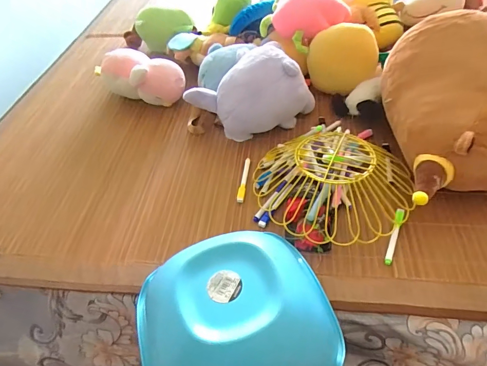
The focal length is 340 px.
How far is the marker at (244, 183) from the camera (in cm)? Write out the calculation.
Opposite edges: (247, 158), (239, 203)
Actual size across the view ≈ 8.9 cm
Apparent size = √((247 - 239)² + (203 - 158)²) = 46 px
Distance = focal length × actual size / apparent size = 340 × 8.9 / 46 = 65.8 cm
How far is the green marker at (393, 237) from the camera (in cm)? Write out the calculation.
Opposite edges: (401, 208), (387, 265)
Actual size across the view ≈ 9.6 cm
Apparent size = √((401 - 387)² + (265 - 208)²) = 59 px
Distance = focal length × actual size / apparent size = 340 × 9.6 / 59 = 55.3 cm
